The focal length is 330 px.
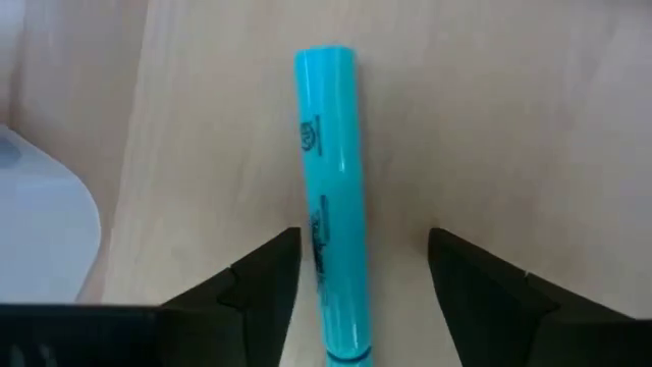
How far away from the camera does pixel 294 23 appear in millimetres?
105

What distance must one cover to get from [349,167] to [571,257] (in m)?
0.078

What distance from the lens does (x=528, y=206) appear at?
104 millimetres

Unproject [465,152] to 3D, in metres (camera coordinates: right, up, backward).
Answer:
(0.043, 0.011, -0.104)

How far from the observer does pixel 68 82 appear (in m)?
0.120

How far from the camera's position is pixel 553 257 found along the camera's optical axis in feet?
0.348

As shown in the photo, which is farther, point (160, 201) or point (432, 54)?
point (160, 201)

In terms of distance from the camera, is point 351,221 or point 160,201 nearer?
point 351,221

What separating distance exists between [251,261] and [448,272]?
5.1 centimetres

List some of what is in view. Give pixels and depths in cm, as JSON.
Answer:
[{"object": "teal marker", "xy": [331, 194], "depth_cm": 9.7}]

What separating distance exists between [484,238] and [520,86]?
1.91 inches

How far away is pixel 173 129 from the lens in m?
0.117

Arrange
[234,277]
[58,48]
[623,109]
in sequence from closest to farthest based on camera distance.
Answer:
[234,277], [623,109], [58,48]

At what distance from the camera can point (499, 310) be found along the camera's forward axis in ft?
0.212

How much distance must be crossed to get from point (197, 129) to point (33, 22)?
72 millimetres

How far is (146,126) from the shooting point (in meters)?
0.119

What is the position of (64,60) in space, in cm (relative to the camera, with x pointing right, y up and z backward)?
(-9.6, 4.6, -11.9)

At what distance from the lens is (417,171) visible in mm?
108
